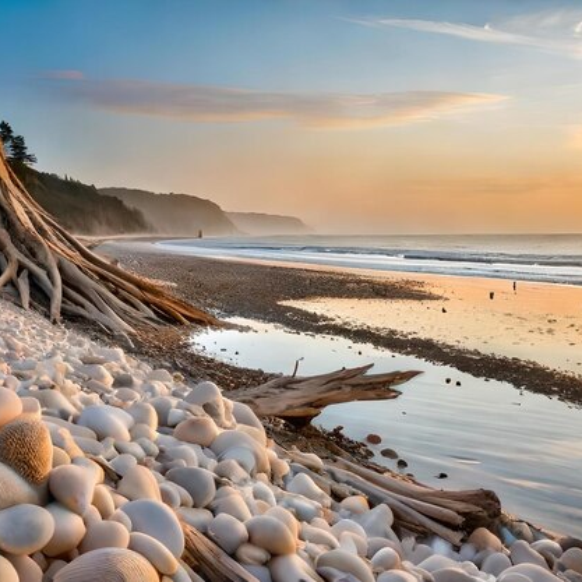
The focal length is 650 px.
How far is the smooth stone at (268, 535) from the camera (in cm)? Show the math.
Endpoints: (246, 521), (296, 550)
True size ~ 20.8 cm
Size in the image = sqrt((296 - 246)**2 + (550 - 521)**2) = 58 px
Distance from the camera = focal length * true size / size in the image = 650 * 20.8 / 58 = 233.1 cm
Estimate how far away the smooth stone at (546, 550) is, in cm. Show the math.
Endpoints: (537, 540), (559, 557)
True size ~ 13.7 cm
Size in the image = sqrt((559 - 537)**2 + (557 - 540)**2) = 28 px
Distance from the camera = focal length * true size / size in the image = 650 * 13.7 / 28 = 318.0 cm
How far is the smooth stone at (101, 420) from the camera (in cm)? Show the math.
Endpoints: (77, 420), (129, 426)
True size ~ 22.7 cm
Size in the image = sqrt((129 - 77)**2 + (426 - 420)**2) = 52 px
Distance from the camera = focal length * true size / size in the image = 650 * 22.7 / 52 = 283.8 cm
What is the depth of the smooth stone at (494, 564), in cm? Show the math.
Endpoints: (481, 564), (511, 564)
True size ~ 13.9 cm
Size in the image = 511 - 481 = 30 px
Distance from the camera = focal length * true size / size in the image = 650 * 13.9 / 30 = 301.2 cm
